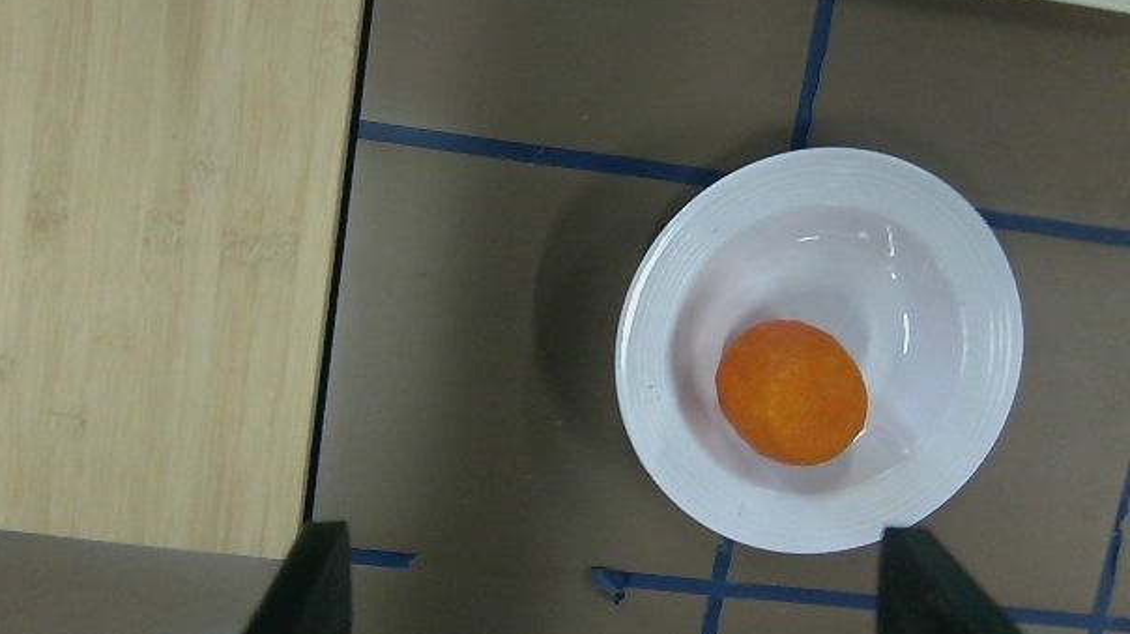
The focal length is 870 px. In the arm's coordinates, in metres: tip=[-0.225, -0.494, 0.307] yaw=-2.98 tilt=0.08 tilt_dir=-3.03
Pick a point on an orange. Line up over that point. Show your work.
Orange: at (790, 384)
Spot straight below the gripper: (519, 285)
Offset right in the image ≈ 0.129 m
Offset up in the image ≈ -0.043 m
Image right, in the arm's axes = (cos(yaw), sin(yaw)) = (cos(-2.98), sin(-2.98)) = (-0.987, -0.161)
Image up, in the arm's axes = (-sin(yaw), cos(yaw)) = (0.161, -0.987)
Move = offset right * image right + offset up * image up = 0.129 * (-0.987, -0.161) + (-0.043) * (0.161, -0.987) = (-0.134, 0.022) m
Target = tip + move = (-0.225, -0.494) + (-0.134, 0.022) = (-0.359, -0.472) m
Distance to move = sqrt((-0.134)^2 + 0.022^2) = 0.136 m
Lined up before moving (within 0.02 m)? 0.136 >= 0.02, so no
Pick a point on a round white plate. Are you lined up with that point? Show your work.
Round white plate: at (854, 244)
Spot straight below the gripper: (519, 285)
Offset right in the image ≈ 0.180 m
Offset up in the image ≈ 0.019 m
Image right, in the arm's axes = (cos(yaw), sin(yaw)) = (cos(-2.98), sin(-2.98)) = (-0.987, -0.161)
Image up, in the arm's axes = (-sin(yaw), cos(yaw)) = (0.161, -0.987)
Move = offset right * image right + offset up * image up = 0.180 * (-0.987, -0.161) + 0.019 * (0.161, -0.987) = (-0.175, -0.048) m
Target = tip + move = (-0.225, -0.494) + (-0.175, -0.048) = (-0.400, -0.542) m
Distance to move = sqrt((-0.175)^2 + (-0.048)^2) = 0.181 m
Lined up (within 0.02 m)? 0.181 >= 0.02, so no
